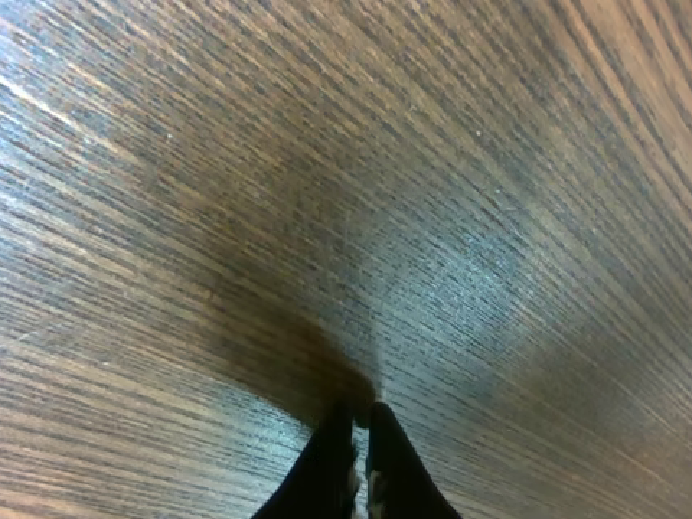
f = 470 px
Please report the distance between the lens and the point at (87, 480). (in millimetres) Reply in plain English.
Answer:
From the viewpoint of this photo, the point at (87, 480) is 89 mm away.
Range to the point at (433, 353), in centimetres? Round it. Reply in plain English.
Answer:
Along the camera's viewing axis, the point at (433, 353) is 10 cm out.
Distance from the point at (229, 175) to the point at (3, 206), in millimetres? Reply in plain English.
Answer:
The point at (229, 175) lies at a distance from the point at (3, 206) of about 30 mm.
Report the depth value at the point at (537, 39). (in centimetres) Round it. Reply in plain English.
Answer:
From the lens, the point at (537, 39) is about 7 cm away.
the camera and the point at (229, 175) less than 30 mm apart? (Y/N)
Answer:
N
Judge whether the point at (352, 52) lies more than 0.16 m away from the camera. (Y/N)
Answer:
N
